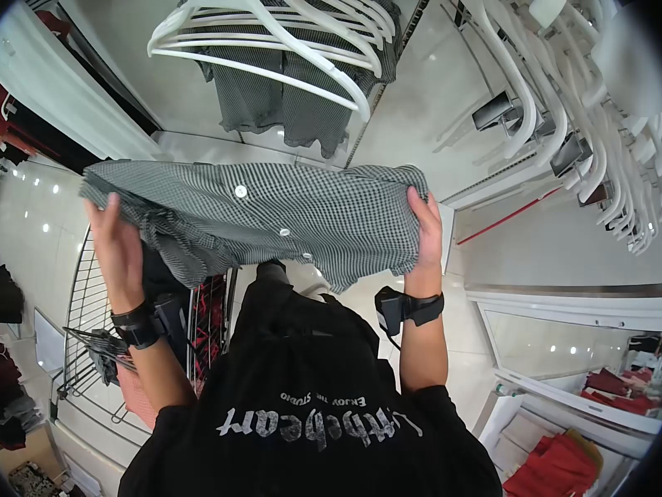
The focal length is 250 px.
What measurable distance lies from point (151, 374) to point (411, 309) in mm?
367

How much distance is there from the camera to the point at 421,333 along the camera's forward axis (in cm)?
33.6

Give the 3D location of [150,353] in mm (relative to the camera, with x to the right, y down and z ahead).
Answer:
(-230, 137, 245)

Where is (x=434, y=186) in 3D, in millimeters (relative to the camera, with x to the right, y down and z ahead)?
(555, -330, 1248)

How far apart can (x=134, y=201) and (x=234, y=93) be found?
436 millimetres

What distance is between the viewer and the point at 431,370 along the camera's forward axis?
1.072 feet

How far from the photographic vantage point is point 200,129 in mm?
1107

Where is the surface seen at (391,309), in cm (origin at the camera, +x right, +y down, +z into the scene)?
(8.2, 8.2, 32.9)

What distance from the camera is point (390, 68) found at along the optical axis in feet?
1.321

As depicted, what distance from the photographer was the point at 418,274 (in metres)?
0.314

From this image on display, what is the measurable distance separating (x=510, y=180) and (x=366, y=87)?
819 mm

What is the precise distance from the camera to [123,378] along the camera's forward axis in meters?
0.418

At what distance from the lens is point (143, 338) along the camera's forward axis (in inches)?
9.48

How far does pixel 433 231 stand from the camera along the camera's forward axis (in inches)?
10.76

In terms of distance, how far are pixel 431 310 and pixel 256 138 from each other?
1204mm

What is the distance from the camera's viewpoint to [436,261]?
29.7 centimetres
